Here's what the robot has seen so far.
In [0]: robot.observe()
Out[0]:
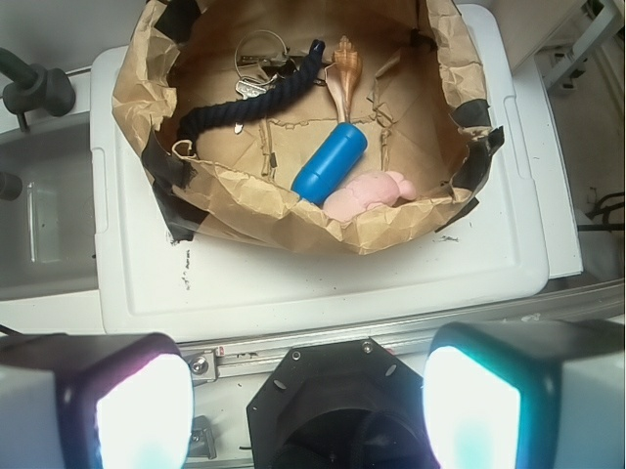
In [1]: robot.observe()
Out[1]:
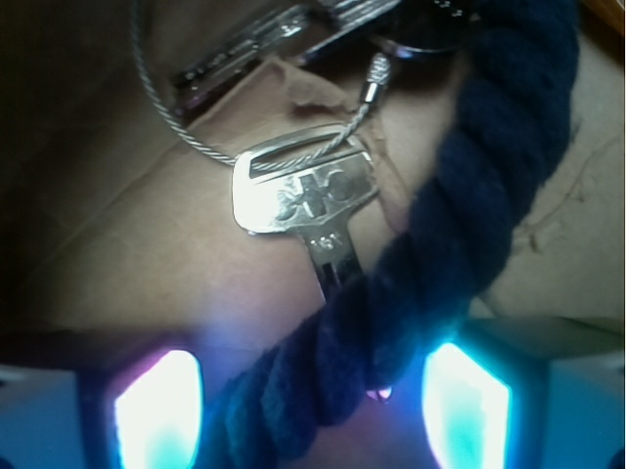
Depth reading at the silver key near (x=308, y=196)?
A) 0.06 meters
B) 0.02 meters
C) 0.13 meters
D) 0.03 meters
A) 0.06 meters
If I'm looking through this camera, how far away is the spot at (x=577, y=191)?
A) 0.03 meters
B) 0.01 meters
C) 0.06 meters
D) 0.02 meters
C) 0.06 meters
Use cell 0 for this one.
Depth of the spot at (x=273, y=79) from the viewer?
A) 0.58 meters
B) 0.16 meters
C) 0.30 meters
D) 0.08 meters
C) 0.30 meters
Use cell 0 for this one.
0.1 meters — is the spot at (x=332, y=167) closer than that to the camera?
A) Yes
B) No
B) No
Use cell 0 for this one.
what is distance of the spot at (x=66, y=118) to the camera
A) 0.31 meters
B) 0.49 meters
A) 0.31 meters
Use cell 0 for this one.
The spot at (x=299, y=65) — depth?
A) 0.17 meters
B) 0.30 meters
B) 0.30 meters
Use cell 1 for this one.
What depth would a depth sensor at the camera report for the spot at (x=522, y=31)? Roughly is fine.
0.05 meters
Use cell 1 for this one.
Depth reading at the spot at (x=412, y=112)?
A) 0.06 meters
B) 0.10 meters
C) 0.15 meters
A) 0.06 meters
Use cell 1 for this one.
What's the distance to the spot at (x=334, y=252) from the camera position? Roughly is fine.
0.06 meters
